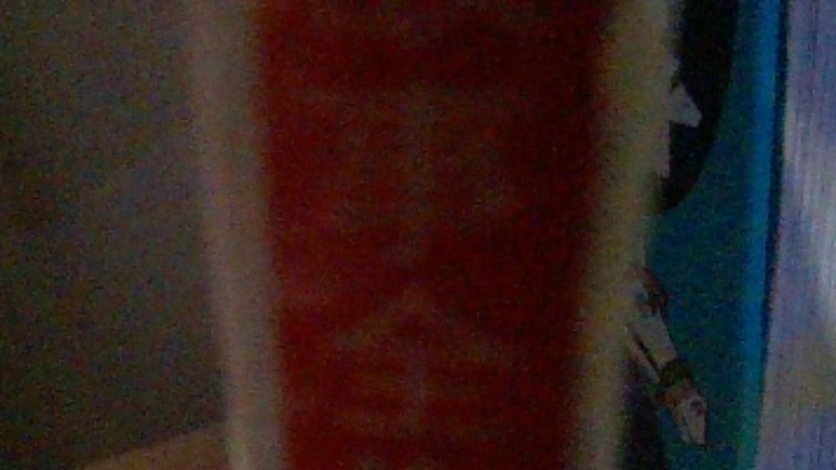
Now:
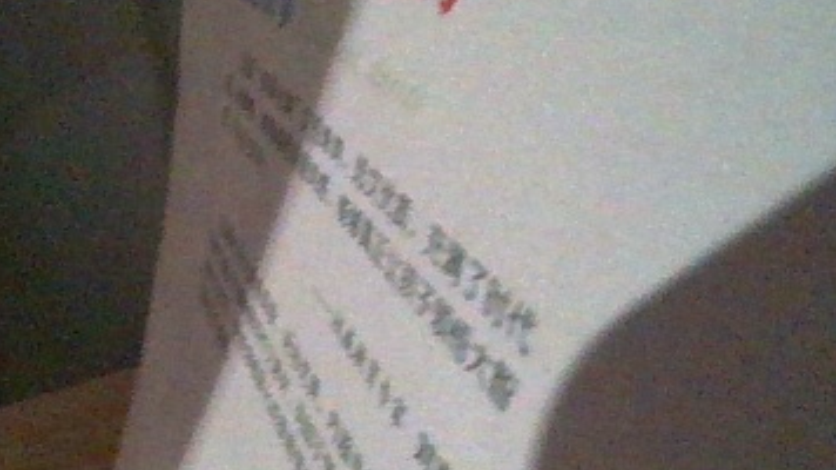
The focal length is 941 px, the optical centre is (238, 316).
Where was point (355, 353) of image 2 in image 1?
moved
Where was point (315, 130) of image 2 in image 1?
moved
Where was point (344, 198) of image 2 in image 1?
moved
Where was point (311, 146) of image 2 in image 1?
moved
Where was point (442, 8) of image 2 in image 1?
moved
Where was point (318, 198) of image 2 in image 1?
moved
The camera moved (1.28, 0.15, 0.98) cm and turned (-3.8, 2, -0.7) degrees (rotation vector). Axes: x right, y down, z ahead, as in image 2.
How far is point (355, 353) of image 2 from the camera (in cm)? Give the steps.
In image 1: it moved, so can't triangulate
Depth ≈ 9.2 cm
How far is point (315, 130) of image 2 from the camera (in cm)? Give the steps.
In image 1: it moved, so can't triangulate
Depth ≈ 10.0 cm
